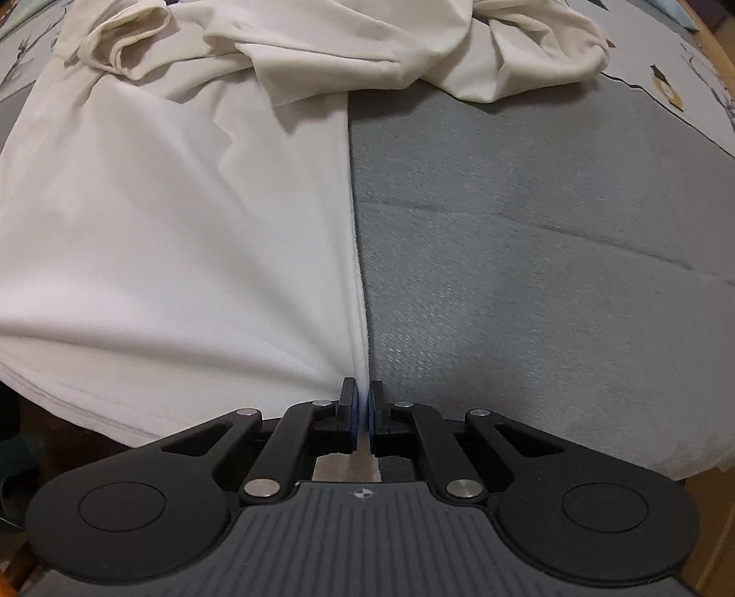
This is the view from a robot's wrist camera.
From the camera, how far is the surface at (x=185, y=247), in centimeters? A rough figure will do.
16
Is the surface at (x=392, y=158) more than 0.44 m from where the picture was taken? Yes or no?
no
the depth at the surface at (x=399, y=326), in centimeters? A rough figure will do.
17
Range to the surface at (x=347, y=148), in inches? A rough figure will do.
7
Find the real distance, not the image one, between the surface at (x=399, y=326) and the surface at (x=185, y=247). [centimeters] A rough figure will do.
12
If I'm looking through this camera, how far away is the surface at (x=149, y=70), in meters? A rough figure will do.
0.19
